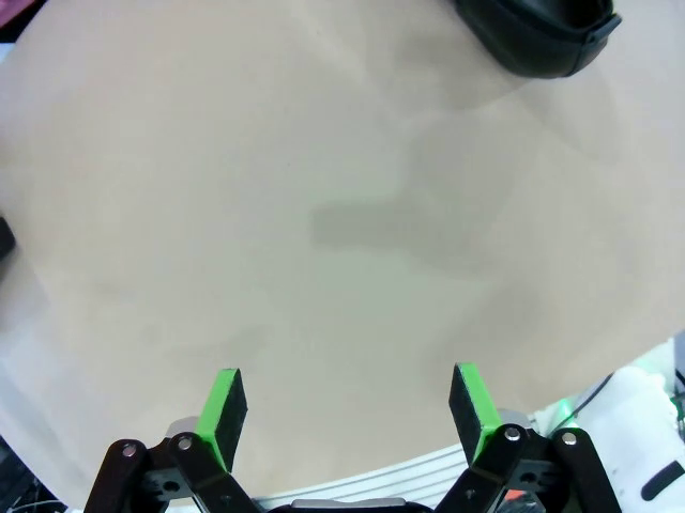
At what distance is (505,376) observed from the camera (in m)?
0.313

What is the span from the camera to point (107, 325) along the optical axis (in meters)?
0.348

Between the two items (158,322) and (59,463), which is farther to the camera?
(59,463)

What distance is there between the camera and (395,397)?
33.3cm

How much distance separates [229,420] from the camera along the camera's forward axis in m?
0.109

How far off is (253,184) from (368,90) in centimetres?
10.9

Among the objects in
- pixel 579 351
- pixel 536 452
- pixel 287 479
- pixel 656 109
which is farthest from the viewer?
pixel 287 479

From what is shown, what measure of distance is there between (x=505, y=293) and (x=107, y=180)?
13.70 inches

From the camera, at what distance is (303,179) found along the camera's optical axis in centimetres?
27.6

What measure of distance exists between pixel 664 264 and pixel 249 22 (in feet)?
1.286

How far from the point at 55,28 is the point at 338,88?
291 mm

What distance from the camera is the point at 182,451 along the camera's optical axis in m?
0.083

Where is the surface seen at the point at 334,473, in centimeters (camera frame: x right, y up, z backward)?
(-0.9, -22.7, -37.9)

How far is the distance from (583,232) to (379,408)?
233mm

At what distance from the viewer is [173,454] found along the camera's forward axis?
83 millimetres

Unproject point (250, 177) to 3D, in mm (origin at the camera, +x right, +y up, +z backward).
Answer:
(-68, 64, -280)

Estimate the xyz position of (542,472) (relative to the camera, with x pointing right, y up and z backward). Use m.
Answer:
(0.051, -0.054, -0.081)

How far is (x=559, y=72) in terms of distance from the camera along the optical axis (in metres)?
0.181

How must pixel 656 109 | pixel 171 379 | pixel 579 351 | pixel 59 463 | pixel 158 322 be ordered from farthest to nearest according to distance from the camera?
pixel 59 463 > pixel 171 379 > pixel 158 322 > pixel 579 351 > pixel 656 109

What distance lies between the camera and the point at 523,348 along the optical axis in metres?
0.302

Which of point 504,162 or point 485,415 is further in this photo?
point 504,162

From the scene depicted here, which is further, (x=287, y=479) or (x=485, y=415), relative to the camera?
(x=287, y=479)

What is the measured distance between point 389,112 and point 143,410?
0.399 m
